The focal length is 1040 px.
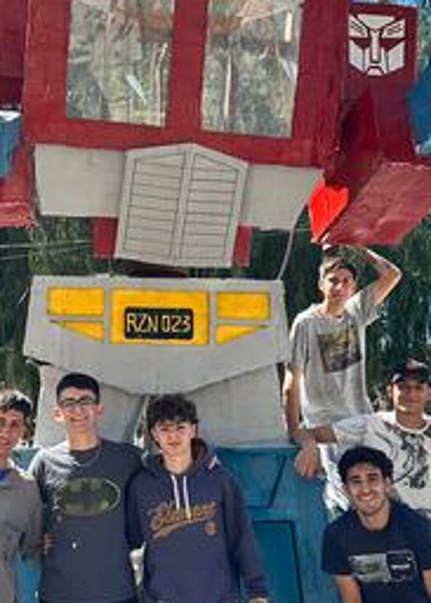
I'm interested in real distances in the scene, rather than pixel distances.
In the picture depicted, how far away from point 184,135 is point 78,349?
1.04 meters

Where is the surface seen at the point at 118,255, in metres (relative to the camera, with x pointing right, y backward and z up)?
(-0.43, -4.64, 0.21)

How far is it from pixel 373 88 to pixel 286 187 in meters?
0.65

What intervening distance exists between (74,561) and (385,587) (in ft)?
3.93

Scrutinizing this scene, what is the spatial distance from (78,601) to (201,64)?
2.25 m

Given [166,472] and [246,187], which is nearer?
[166,472]

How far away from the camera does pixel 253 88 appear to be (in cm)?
453

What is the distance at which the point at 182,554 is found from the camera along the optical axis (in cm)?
382

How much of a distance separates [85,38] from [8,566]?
216 cm

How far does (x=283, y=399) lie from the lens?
17.0 feet

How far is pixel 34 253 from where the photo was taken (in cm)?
1113

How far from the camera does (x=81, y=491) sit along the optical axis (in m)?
3.87

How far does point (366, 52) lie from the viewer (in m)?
4.98

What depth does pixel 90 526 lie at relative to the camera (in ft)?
12.6

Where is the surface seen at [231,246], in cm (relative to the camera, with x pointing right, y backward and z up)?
(7, -473, 25)

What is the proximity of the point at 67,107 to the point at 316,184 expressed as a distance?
1.23 meters

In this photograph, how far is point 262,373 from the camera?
15.6 ft

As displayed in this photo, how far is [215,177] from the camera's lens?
4553mm

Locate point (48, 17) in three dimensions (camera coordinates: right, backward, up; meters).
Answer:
(-0.70, -4.28, 1.18)
